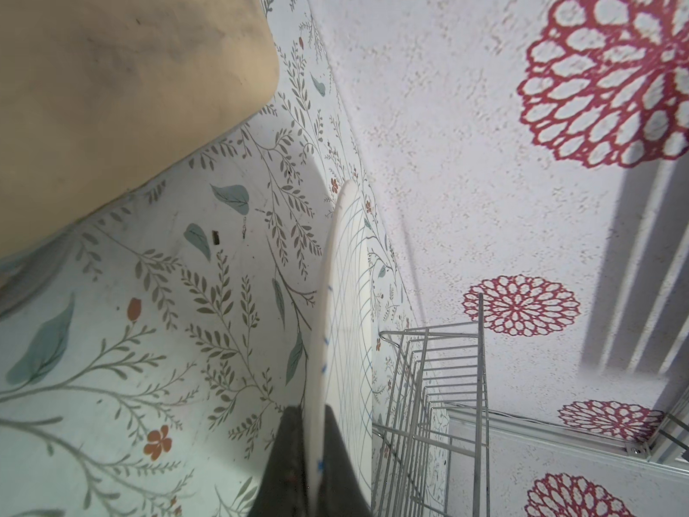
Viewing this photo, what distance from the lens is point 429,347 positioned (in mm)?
712

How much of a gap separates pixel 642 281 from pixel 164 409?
1.950ft

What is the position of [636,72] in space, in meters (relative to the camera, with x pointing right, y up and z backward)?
(0.264, 0.160, -0.303)

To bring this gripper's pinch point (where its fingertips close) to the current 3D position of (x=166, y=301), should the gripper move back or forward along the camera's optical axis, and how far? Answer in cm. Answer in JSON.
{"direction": "forward", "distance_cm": 4.5}

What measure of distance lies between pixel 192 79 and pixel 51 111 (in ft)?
0.172

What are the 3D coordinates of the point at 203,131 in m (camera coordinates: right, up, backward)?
(-0.062, 0.052, -0.119)

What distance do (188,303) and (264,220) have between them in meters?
0.080

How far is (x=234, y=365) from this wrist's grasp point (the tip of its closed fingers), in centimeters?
10.1

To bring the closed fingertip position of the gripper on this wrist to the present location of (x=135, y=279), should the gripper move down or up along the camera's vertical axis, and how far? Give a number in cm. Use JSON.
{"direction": "up", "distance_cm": 4.1}

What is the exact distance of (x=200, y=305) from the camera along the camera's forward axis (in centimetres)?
15.6

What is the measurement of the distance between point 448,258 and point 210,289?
0.447 m

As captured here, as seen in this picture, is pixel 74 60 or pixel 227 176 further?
pixel 227 176

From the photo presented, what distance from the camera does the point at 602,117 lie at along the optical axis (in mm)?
334

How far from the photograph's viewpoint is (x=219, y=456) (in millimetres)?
163

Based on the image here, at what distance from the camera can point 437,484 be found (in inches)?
27.50

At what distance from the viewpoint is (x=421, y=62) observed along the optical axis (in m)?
0.331

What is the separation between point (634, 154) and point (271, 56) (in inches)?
15.66

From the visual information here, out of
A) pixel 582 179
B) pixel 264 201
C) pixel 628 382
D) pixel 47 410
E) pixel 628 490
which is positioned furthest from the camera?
pixel 628 490

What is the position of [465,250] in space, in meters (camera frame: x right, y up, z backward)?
(0.194, 0.013, -0.505)

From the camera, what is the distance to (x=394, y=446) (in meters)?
0.417

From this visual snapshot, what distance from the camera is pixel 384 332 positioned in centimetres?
41.7

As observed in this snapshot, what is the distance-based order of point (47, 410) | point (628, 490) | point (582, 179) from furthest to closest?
1. point (628, 490)
2. point (582, 179)
3. point (47, 410)

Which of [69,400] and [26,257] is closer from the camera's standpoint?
[26,257]

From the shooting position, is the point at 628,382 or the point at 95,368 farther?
the point at 628,382

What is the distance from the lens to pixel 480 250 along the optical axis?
19.65 inches

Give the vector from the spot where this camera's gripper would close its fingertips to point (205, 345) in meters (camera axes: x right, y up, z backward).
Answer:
(-0.067, 0.004, -0.064)

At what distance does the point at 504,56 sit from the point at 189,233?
0.343 meters
